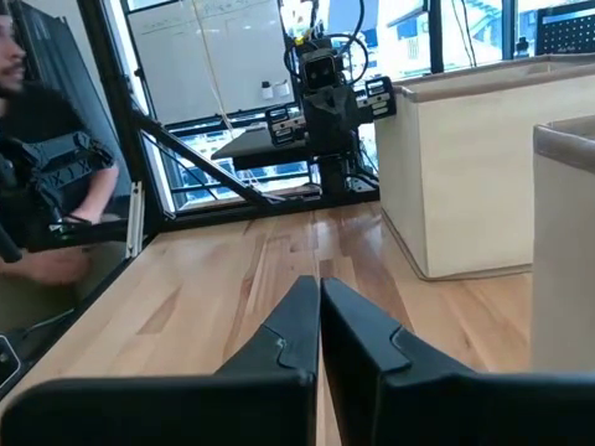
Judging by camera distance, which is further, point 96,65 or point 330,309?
point 96,65

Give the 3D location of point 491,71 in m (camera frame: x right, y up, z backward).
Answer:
(0.325, 0.255, -0.685)

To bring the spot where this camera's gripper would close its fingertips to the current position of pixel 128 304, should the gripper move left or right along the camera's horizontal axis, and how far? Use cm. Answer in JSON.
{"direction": "left", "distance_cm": 23.8}

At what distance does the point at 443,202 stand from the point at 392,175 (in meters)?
0.144

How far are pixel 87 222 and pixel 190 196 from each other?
233mm

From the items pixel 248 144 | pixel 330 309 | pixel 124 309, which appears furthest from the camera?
pixel 248 144

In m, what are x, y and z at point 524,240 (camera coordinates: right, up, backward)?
(0.253, -0.020, -0.456)

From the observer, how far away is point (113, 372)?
40.2 centimetres

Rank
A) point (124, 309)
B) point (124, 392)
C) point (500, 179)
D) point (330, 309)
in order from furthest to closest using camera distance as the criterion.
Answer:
point (124, 309), point (500, 179), point (330, 309), point (124, 392)

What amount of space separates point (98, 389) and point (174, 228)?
2.680ft

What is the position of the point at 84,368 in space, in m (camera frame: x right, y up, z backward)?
(-0.225, -0.154, -0.417)

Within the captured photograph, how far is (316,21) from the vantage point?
0.595m

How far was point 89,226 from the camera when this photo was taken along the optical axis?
833 millimetres

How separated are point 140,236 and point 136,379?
772mm

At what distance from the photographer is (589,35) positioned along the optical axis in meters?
2.198

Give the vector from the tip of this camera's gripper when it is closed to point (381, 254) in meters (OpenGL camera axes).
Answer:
(0.106, -0.024, -0.444)

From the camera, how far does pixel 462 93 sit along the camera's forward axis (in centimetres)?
40.2

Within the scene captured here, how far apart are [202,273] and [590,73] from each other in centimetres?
51.6

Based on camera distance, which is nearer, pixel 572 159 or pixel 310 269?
pixel 572 159

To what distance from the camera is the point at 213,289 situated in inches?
21.29

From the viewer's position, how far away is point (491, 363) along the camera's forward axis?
33.2cm

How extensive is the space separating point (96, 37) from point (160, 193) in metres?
0.292

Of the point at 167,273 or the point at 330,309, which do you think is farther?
the point at 167,273

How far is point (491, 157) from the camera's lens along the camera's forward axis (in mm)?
424

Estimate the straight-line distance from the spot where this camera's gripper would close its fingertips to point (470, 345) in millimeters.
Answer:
301

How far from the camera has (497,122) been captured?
1.347 ft

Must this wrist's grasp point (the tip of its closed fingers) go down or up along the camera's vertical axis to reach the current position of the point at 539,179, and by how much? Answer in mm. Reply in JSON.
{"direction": "up", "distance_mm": 38}
